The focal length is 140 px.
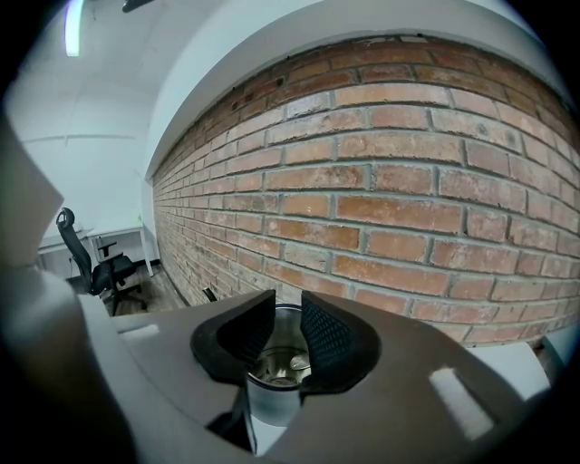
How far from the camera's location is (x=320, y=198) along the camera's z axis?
0.263 m

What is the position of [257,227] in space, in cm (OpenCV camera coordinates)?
(-8.4, 0.2, 36.4)

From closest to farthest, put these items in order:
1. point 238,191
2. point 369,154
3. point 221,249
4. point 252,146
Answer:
point 369,154, point 252,146, point 238,191, point 221,249

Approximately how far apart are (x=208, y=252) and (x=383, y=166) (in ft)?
2.176

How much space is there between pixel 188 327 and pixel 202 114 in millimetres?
792

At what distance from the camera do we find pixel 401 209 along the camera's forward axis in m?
0.189

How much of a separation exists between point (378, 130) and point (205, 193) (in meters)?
0.600

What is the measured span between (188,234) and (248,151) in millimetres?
629

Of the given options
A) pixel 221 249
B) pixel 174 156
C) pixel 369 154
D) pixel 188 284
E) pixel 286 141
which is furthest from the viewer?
pixel 188 284

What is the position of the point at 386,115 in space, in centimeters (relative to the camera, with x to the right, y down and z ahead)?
(17.3, -19.8, 17.0)

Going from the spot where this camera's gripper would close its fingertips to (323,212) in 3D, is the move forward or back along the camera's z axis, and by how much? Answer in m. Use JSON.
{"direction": "forward", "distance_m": 0.157}

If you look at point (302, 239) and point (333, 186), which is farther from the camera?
point (302, 239)

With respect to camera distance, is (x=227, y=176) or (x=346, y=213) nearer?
(x=346, y=213)

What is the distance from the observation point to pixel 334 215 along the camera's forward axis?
25.2 cm

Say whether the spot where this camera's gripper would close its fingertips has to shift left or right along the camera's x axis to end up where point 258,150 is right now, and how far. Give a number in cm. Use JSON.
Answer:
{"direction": "left", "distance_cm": 7.2}

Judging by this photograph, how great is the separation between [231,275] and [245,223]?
22.8 centimetres

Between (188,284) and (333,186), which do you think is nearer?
(333,186)

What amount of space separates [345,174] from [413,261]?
19.7 centimetres

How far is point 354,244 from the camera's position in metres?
0.238

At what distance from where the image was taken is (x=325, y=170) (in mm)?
249

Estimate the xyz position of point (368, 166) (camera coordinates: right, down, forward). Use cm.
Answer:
(13.9, -10.6, 20.7)

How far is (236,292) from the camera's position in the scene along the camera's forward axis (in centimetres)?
47.3

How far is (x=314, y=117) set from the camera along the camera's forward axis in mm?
240

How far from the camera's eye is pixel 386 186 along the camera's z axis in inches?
7.73

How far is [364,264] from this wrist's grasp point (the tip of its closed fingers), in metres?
0.195

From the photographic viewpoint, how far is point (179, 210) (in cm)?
73.1

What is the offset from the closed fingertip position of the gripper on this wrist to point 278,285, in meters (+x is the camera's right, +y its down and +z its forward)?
(-0.020, 0.107, 0.247)
